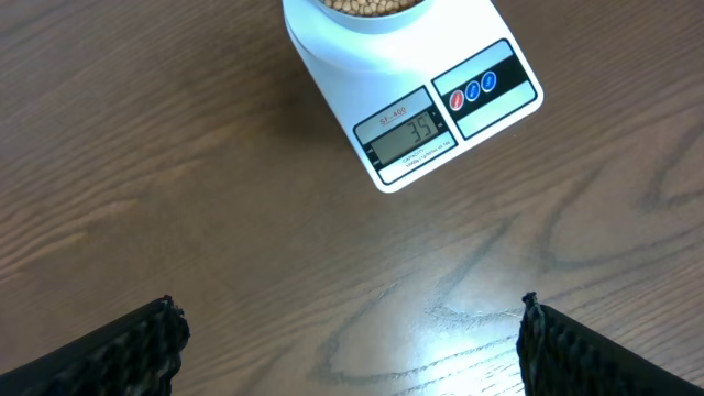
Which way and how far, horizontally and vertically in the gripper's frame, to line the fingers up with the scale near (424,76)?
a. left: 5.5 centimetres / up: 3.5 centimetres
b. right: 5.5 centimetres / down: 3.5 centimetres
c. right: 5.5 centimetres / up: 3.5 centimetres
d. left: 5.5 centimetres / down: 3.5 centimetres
c.
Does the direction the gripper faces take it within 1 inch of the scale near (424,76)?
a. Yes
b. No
b.
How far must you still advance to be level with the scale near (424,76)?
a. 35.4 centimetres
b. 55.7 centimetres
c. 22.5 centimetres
c.
